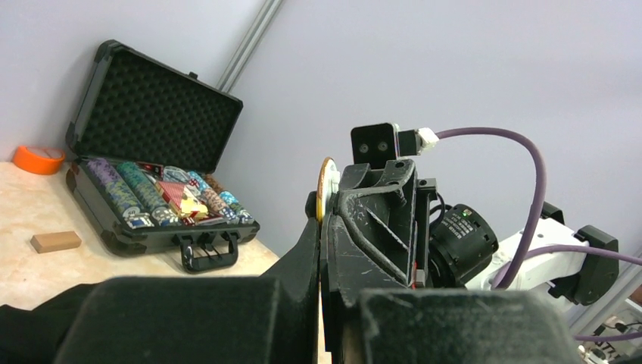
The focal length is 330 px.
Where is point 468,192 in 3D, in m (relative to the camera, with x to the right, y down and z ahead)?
(0.318, 0.024, 0.731)

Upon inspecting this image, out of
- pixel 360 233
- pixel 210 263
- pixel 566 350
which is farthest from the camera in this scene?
pixel 210 263

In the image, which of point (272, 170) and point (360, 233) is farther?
point (272, 170)

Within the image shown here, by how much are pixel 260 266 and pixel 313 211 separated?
0.610 m

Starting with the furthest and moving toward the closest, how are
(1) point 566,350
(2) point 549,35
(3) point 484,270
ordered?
1. (2) point 549,35
2. (3) point 484,270
3. (1) point 566,350

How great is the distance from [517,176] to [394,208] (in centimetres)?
59.5

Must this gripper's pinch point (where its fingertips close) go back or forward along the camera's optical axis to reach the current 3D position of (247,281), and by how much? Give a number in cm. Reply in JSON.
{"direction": "back", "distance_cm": 11.5}

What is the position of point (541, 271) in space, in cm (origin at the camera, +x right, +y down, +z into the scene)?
(24.2, 10.1, 36.5)

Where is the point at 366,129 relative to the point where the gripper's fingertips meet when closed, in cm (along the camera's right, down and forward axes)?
(3.6, -6.8, 15.1)

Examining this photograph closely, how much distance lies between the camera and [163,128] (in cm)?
69.1

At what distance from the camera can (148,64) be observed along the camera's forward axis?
1.974 feet

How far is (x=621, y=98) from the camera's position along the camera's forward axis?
2.134 ft

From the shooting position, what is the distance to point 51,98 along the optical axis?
54.2cm

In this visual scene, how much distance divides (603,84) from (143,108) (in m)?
0.923

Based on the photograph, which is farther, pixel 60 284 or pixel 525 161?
pixel 525 161

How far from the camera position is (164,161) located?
0.730m

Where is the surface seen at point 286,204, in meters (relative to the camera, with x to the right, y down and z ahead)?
(-0.103, 0.057, 0.847)

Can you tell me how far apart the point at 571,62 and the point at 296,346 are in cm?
84.6

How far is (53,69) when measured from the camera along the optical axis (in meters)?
0.518

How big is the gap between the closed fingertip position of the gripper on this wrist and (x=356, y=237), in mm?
26

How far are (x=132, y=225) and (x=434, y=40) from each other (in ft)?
2.329

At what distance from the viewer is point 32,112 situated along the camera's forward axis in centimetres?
53.0

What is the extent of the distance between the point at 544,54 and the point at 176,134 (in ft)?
2.655

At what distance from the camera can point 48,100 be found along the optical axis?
1.765ft

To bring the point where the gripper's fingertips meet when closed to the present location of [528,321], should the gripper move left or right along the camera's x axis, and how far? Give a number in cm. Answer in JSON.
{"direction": "right", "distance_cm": 2.0}

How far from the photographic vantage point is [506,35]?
2.289 feet
